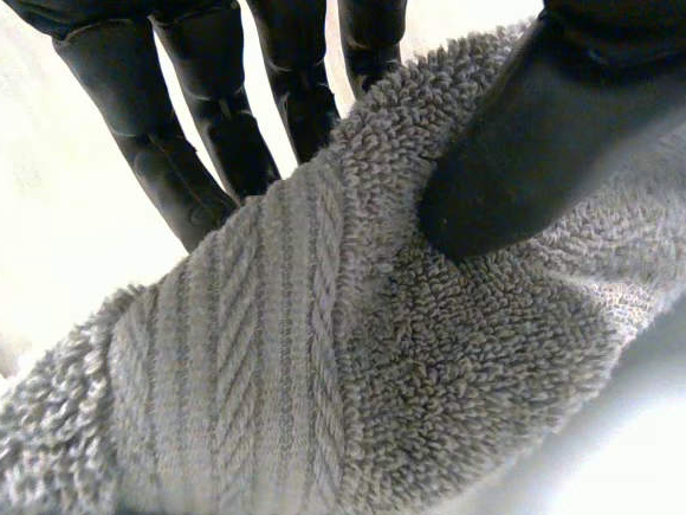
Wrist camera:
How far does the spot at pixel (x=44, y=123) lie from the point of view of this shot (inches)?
22.7 in
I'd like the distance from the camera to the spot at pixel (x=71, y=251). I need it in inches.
24.0 in
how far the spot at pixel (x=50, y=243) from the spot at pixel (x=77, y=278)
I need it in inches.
2.2 in
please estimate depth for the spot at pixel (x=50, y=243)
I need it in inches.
23.7 in
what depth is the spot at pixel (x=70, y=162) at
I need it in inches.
23.3 in
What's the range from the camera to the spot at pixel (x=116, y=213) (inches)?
24.1 in
